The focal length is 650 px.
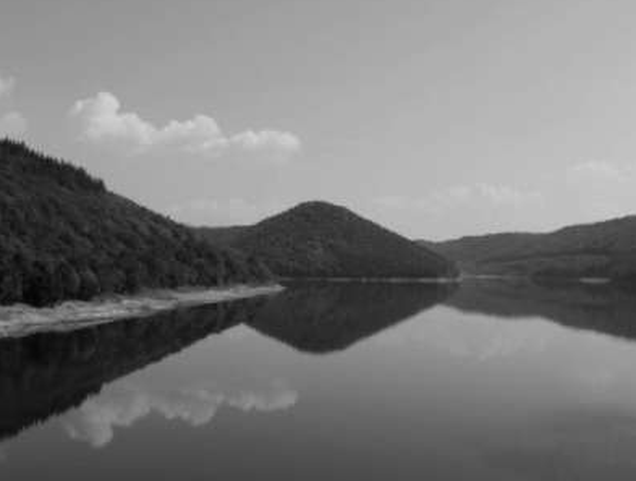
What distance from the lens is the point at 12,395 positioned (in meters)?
39.8

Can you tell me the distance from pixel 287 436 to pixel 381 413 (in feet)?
25.0

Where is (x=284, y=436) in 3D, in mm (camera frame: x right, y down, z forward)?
(-1646, 9570, 32022)

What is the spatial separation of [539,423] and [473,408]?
16.1 ft

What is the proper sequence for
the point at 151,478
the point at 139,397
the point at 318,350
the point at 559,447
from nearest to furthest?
the point at 151,478
the point at 559,447
the point at 139,397
the point at 318,350

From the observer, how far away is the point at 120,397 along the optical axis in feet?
134

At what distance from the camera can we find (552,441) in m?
30.8

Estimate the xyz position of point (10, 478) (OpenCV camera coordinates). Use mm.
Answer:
(-11336, 8780, 24421)

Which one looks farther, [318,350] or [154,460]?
[318,350]

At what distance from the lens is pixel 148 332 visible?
75.8m

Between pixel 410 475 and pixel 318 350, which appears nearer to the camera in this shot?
pixel 410 475

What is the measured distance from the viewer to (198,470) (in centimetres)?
2625

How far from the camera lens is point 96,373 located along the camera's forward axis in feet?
160

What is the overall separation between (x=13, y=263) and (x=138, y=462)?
2418 inches

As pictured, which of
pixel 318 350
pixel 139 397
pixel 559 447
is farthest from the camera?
pixel 318 350

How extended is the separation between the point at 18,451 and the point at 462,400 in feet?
84.6

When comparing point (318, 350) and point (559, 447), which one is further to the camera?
point (318, 350)

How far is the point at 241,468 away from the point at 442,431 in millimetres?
11496

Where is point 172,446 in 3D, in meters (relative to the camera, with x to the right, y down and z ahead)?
(-6.64, 9.40, 30.07)

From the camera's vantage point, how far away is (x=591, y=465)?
26769 millimetres

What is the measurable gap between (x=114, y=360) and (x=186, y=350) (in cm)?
930

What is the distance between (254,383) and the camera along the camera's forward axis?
1869 inches

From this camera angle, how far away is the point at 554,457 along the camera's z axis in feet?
91.9
